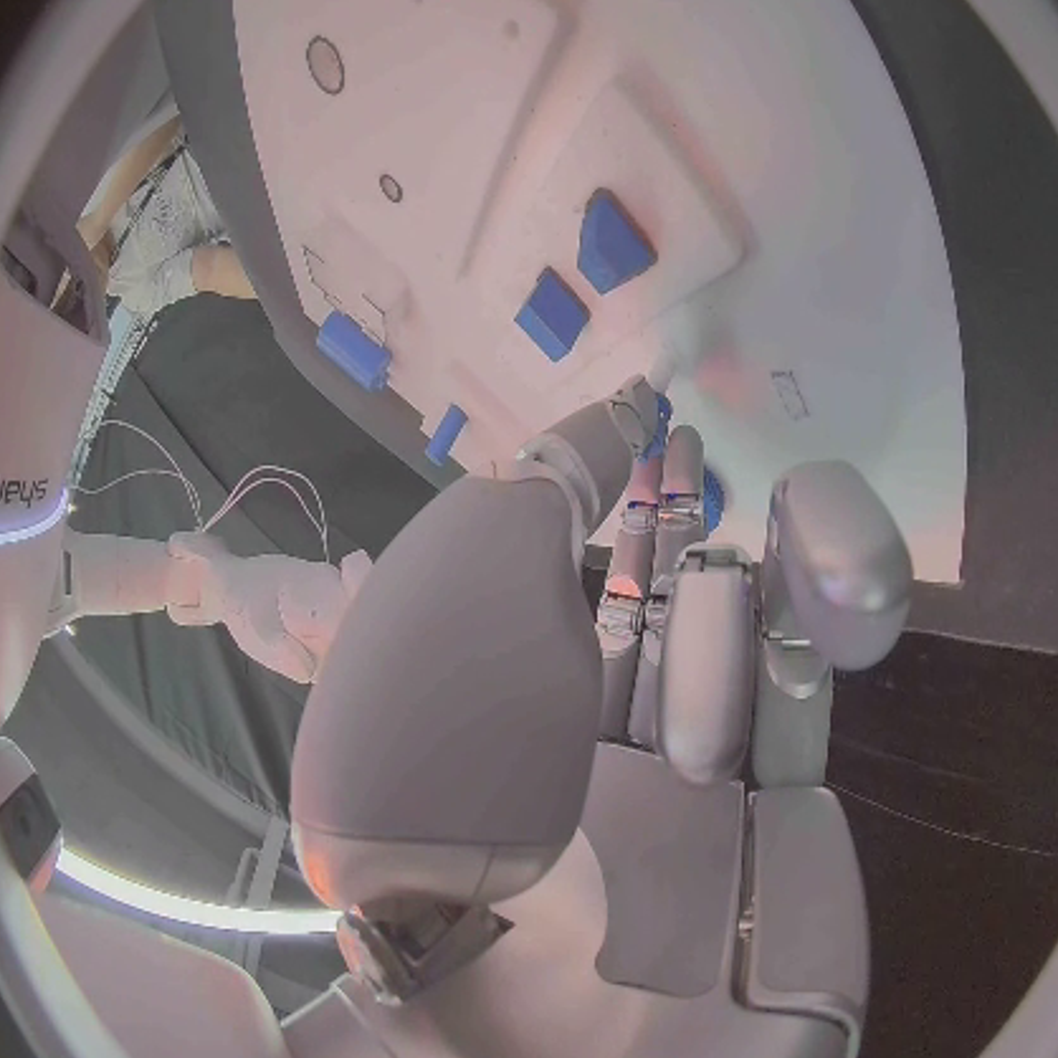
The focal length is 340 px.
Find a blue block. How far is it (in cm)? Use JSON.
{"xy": [613, 249], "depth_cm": 8.2}
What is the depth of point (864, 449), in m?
0.095
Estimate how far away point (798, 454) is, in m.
0.120
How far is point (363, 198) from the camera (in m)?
0.121
